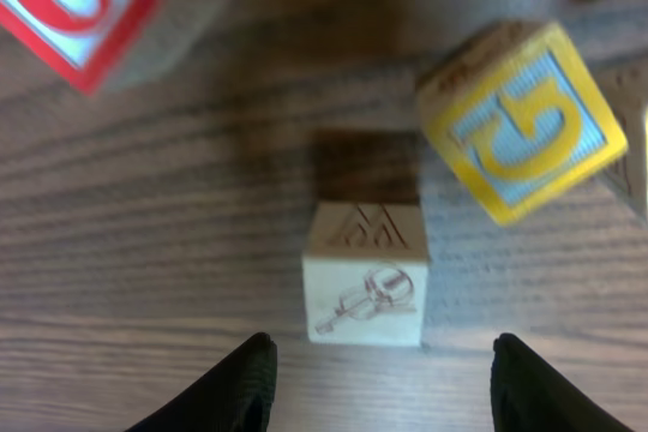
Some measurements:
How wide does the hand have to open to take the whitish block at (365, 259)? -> ~2.9 centimeters.
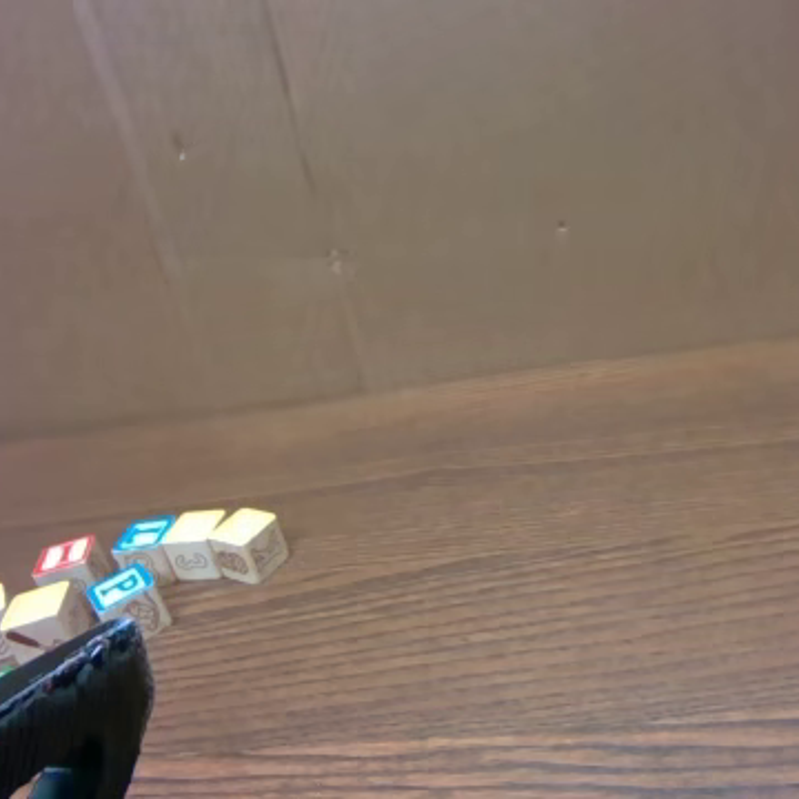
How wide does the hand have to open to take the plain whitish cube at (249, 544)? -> ~4.6 centimeters.
